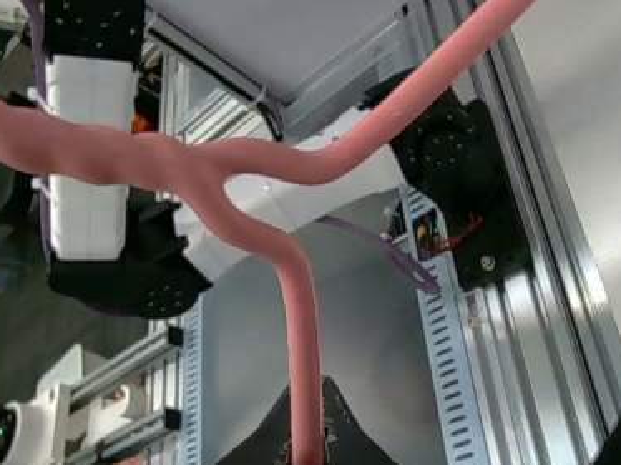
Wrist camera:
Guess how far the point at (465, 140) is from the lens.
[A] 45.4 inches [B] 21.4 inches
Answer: [B] 21.4 inches
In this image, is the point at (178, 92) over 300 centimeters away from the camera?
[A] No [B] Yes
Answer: [A] No
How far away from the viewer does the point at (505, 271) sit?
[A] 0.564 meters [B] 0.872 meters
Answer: [A] 0.564 meters
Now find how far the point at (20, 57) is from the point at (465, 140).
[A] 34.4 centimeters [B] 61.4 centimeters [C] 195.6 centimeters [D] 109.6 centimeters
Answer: [B] 61.4 centimeters
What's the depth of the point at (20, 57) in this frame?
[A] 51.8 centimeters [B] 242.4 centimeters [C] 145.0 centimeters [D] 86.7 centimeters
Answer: [D] 86.7 centimeters
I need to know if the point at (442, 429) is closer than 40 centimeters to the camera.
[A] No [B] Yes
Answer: [A] No
